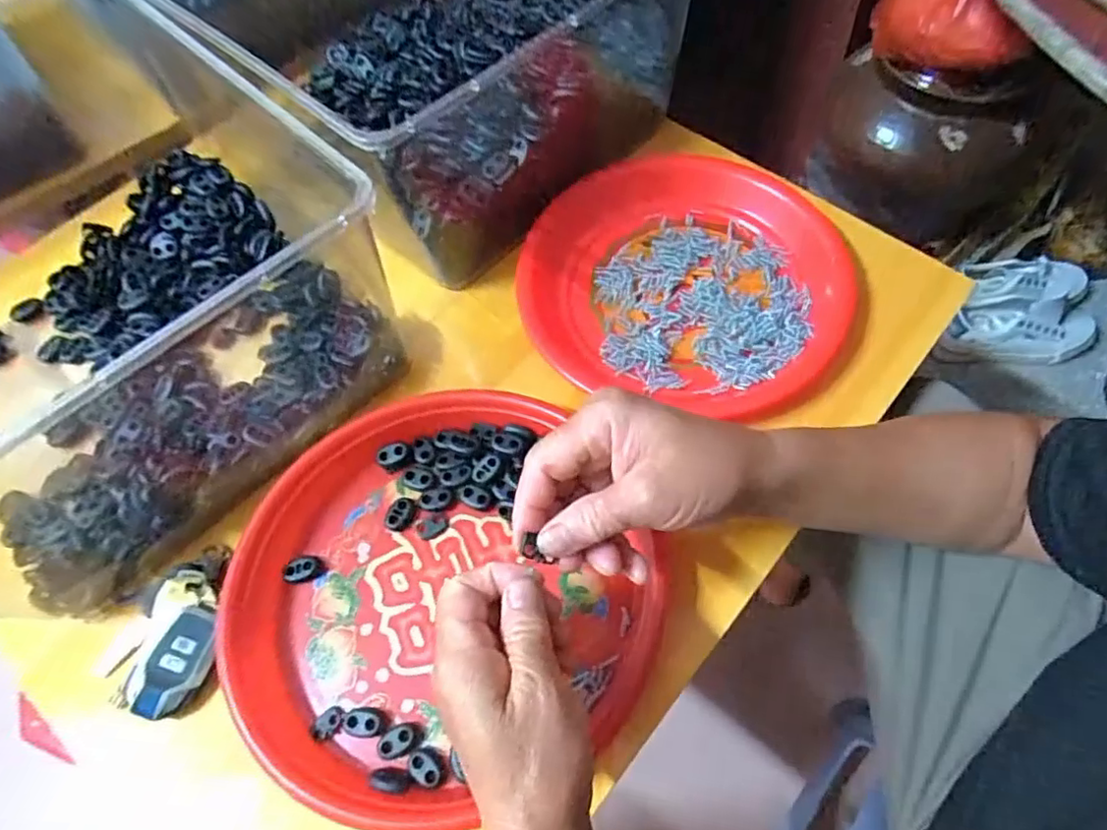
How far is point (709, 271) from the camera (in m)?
0.43
